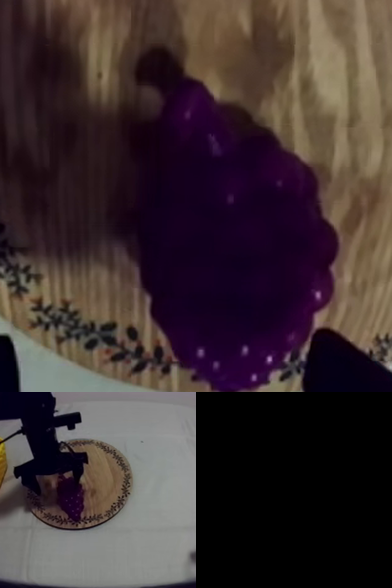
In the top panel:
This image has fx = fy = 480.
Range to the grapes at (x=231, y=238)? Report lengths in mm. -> 185 mm
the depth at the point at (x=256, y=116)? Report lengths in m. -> 0.187 m
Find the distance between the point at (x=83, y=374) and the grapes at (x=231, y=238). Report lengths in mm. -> 121 mm
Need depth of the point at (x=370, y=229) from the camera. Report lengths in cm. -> 21.2 cm
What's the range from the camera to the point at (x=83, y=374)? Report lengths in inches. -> 9.4 in
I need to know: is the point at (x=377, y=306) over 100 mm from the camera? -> yes
